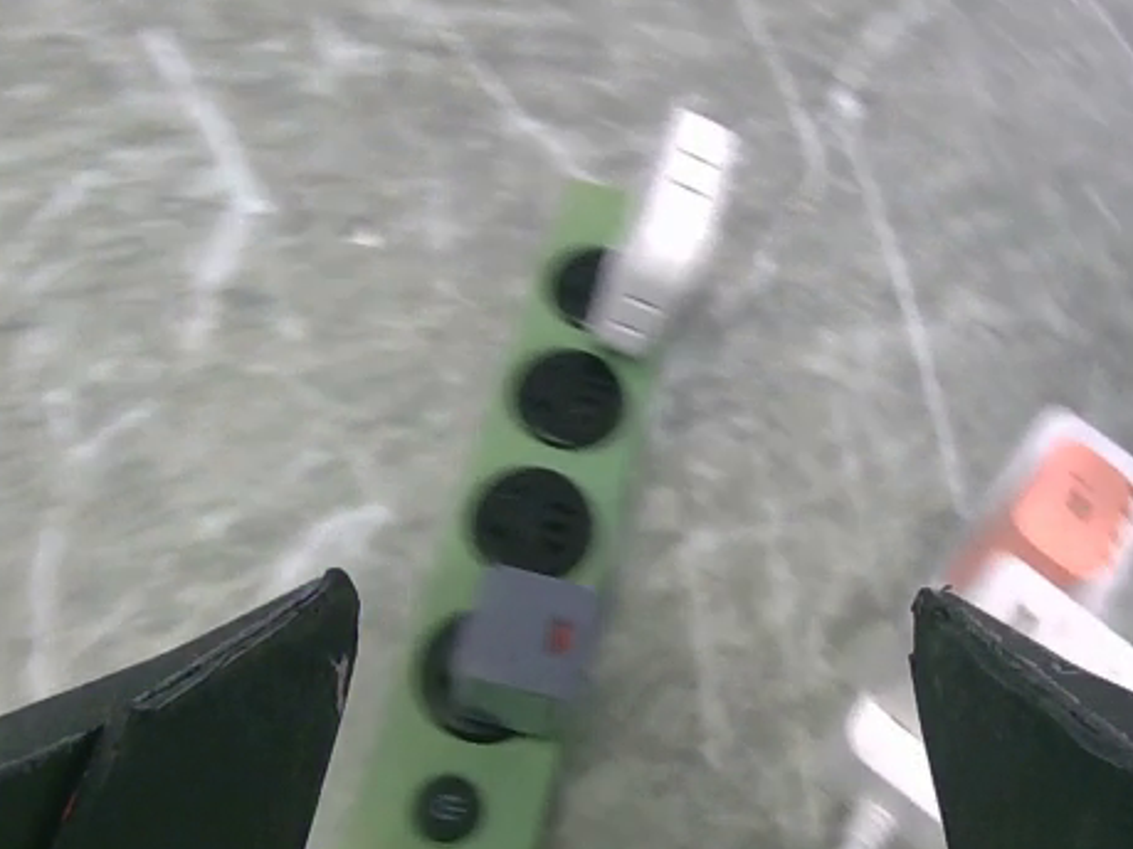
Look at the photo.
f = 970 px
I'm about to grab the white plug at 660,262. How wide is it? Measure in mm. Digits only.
22
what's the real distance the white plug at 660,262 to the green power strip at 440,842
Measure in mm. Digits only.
157
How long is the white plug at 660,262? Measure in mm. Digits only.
71
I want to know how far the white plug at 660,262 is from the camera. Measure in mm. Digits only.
261
